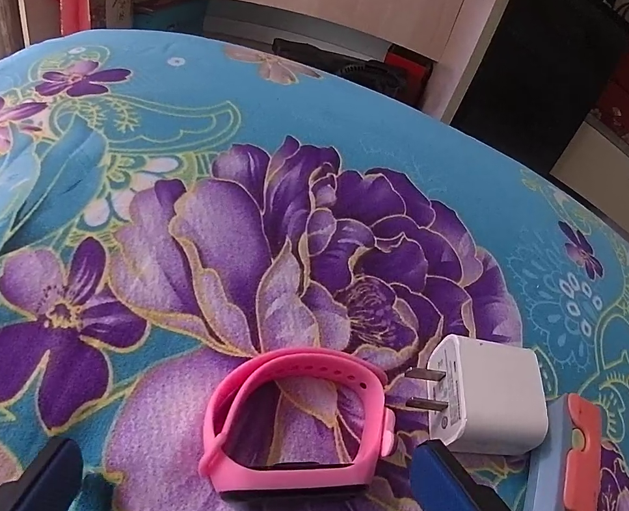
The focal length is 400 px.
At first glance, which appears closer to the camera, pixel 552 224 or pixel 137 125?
pixel 137 125

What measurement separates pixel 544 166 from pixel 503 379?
1.22 meters

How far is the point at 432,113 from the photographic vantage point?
994 mm

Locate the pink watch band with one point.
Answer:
(294, 425)

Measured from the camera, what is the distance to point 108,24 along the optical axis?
3.108 feet

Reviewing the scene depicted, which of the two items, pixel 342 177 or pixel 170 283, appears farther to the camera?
pixel 342 177

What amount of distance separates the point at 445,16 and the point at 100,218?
50.14 inches

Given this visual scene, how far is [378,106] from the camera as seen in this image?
0.943 ft

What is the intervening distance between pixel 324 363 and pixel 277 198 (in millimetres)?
89

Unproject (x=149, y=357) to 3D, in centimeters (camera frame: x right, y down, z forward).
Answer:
(-5.5, 3.4, 12.3)

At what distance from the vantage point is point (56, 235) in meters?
0.14

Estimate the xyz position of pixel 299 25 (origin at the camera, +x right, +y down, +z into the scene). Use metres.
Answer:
(-0.017, -0.884, 1.345)

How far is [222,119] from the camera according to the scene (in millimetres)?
223

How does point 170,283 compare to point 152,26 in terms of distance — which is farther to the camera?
point 152,26

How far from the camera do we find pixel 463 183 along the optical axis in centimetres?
24.7

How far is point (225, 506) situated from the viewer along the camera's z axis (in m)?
0.10

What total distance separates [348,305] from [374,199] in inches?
2.83

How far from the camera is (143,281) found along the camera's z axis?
0.14 metres
